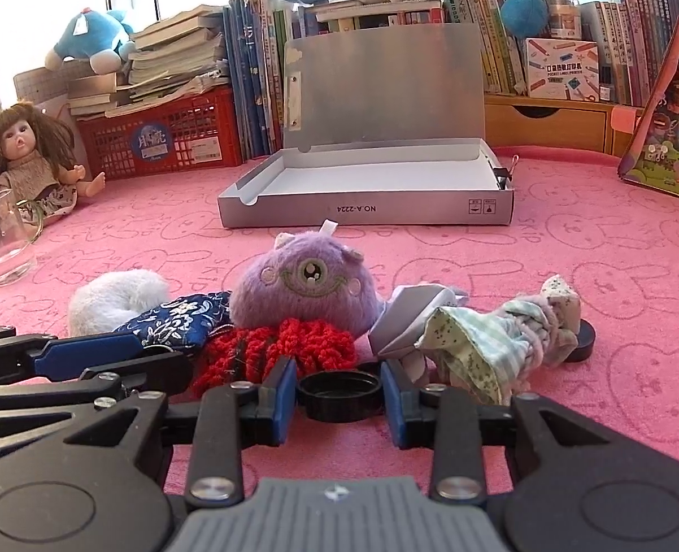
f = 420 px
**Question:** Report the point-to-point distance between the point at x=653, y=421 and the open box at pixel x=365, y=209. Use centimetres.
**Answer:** 30.7

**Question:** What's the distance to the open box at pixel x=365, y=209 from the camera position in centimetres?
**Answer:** 40.0

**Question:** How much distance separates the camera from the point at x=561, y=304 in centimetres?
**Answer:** 20.1

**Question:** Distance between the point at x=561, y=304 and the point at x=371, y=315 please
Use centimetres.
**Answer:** 10.4

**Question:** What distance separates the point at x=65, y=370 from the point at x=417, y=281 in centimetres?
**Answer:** 24.2

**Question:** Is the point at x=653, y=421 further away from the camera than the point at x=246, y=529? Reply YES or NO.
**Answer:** YES.

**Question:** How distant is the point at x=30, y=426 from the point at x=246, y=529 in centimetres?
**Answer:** 8.3

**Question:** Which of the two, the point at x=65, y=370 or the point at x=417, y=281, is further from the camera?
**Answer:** point at x=417, y=281

